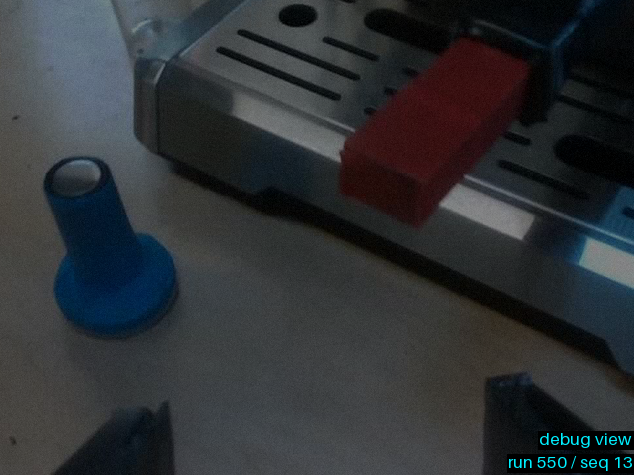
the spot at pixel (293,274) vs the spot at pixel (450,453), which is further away The spot at pixel (293,274) is farther.
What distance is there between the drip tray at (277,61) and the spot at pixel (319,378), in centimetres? Straight line: 14.3 cm.
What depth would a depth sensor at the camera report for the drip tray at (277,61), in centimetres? The drip tray at (277,61) sits about 35.8 cm away.
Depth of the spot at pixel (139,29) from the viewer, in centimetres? Roughly 44.3 cm.
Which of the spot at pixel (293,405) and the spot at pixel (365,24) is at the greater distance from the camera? The spot at pixel (365,24), I'd say.
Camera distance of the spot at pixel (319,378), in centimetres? Depth: 31.4 cm.
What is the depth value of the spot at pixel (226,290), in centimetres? It's 34.5 cm away.
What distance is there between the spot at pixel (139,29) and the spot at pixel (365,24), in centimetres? Somewhere around 13.9 cm.
